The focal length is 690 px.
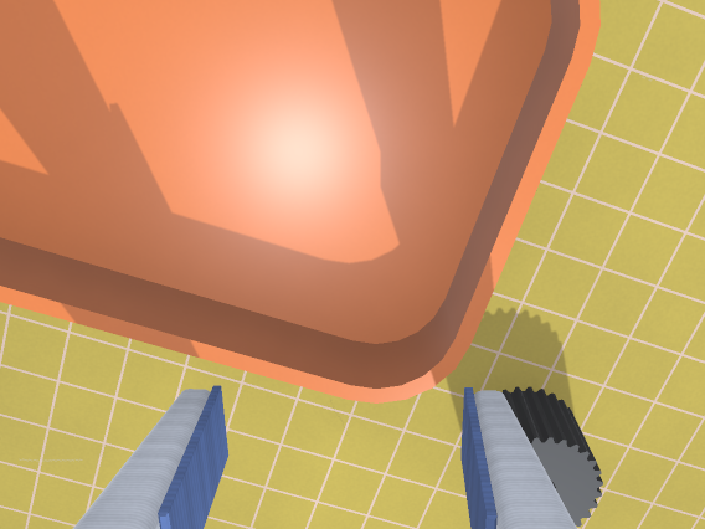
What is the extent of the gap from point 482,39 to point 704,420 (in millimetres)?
107

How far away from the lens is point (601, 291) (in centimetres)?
15.4

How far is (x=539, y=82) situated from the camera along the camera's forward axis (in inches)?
5.12

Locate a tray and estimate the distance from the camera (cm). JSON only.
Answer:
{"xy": [253, 133], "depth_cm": 14.0}

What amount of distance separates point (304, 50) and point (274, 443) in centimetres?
9.3

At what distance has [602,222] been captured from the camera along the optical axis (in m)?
0.148

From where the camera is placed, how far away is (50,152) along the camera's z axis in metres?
0.143

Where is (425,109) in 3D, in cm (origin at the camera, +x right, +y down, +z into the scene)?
(1.5, -3.1, 13.8)

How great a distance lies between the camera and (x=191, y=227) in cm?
14.8

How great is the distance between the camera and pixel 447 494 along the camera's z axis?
0.175 meters

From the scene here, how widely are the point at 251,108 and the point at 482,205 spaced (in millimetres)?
51

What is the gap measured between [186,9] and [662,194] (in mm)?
104

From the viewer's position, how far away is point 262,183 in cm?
14.4

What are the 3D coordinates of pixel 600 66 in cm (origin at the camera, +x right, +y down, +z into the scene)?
(5.0, -4.0, 13.7)

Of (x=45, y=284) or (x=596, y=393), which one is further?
(x=596, y=393)

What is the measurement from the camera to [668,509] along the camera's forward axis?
175 millimetres
